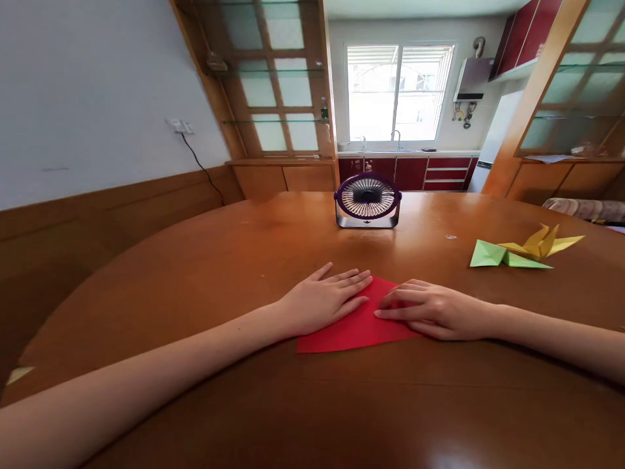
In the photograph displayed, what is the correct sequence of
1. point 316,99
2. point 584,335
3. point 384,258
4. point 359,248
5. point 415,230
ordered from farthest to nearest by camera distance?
point 316,99 → point 415,230 → point 359,248 → point 384,258 → point 584,335

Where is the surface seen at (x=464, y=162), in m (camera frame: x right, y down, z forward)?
(2.139, -1.362, 2.535)

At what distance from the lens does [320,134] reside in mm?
1739

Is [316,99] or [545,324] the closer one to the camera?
[545,324]

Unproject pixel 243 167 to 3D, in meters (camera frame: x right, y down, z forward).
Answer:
(-0.535, -0.733, 1.890)

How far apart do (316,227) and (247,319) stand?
360 millimetres

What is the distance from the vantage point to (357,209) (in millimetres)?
511

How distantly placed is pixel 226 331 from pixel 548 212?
3.285 ft

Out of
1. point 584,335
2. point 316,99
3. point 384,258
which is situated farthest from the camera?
point 316,99

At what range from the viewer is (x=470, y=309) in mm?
198

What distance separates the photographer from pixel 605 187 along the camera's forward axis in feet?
3.856

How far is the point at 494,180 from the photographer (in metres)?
1.487

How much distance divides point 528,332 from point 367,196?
1.400ft

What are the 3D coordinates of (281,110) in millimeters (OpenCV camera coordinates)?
(-223, -1342, 1805)

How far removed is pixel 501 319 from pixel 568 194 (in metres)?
2.222

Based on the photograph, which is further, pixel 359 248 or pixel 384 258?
pixel 359 248

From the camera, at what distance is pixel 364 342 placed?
227 millimetres

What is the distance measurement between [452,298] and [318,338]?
0.555 ft

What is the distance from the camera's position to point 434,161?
2.790 metres

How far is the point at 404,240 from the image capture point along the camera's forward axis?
441 mm

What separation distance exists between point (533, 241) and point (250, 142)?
220.7 centimetres

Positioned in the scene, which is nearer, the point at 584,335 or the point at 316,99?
the point at 584,335

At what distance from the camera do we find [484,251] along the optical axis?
1.159ft
